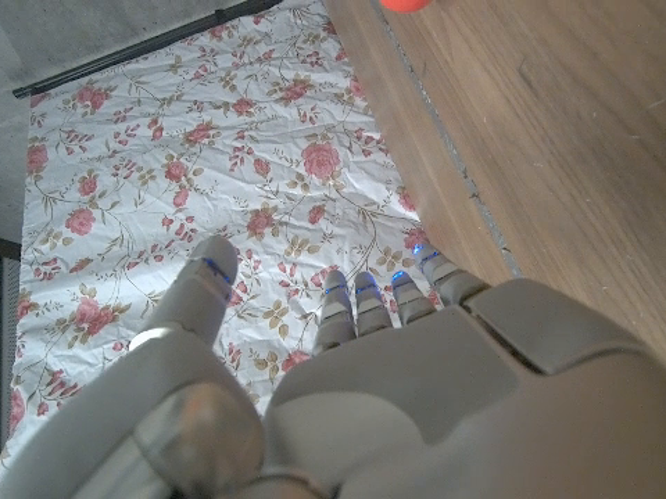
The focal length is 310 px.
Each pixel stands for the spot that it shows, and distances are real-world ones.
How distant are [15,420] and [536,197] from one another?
844 mm

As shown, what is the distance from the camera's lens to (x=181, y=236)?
2.226ft

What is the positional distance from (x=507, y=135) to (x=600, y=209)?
3.39 inches

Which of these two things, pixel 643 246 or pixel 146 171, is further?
pixel 146 171

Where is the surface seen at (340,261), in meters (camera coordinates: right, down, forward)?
(0.016, 0.020, 0.569)

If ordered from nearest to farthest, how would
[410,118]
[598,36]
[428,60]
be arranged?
1. [598,36]
2. [428,60]
3. [410,118]

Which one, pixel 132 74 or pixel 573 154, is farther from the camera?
pixel 132 74

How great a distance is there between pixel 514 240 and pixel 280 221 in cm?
45.9

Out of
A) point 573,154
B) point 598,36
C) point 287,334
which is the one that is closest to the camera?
point 598,36

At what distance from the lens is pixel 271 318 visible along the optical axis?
563 mm

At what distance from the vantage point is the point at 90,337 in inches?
24.55

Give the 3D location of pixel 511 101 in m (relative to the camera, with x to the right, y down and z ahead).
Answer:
(0.123, -0.093, 0.204)

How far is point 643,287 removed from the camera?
0.148 metres

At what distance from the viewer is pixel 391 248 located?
0.563m

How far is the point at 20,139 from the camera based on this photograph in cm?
109.7

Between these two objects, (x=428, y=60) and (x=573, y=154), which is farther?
(x=428, y=60)

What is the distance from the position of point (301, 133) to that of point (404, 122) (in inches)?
11.51

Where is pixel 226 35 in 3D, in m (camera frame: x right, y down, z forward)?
(-0.273, -0.517, 0.860)

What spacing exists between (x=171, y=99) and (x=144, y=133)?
0.335 ft

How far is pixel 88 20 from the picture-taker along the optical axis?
88.5 centimetres

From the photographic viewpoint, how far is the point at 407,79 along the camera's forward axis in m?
0.391

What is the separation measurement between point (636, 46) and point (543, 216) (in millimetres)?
112

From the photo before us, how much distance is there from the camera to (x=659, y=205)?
0.415ft
